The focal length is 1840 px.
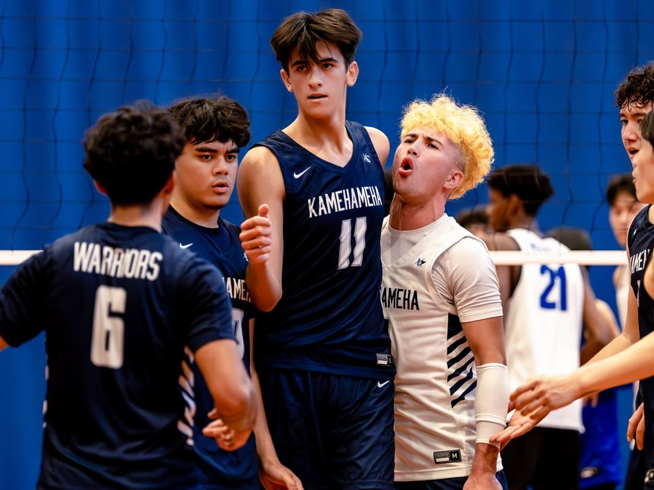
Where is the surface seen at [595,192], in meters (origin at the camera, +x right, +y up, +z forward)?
(1.93, 0.37, 13.17)

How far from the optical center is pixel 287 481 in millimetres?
5623

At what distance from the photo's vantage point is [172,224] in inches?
215

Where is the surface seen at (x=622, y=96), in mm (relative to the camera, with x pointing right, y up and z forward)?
(984, 496, 6102)

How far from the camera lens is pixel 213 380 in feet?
13.4

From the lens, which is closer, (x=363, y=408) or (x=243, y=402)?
(x=243, y=402)

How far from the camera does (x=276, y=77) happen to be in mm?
12817

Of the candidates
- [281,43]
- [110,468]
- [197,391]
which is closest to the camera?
[110,468]

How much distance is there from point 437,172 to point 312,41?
28.0 inches

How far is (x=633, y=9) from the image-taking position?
528 inches

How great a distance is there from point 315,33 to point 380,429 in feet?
4.24

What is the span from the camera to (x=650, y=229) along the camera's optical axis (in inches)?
216

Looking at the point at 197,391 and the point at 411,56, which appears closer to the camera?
the point at 197,391

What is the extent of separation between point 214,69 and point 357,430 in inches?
290

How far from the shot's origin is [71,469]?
4.12 metres

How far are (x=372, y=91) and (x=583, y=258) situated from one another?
373 cm

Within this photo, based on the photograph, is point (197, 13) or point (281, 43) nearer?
point (281, 43)

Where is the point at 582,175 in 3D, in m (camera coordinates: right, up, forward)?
(1.84, 0.50, 13.18)

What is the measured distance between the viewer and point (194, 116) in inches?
219

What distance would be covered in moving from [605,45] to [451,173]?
23.9 feet

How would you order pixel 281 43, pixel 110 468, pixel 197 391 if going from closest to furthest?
pixel 110 468 → pixel 197 391 → pixel 281 43

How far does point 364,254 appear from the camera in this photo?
6.00 m

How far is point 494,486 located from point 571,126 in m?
7.79
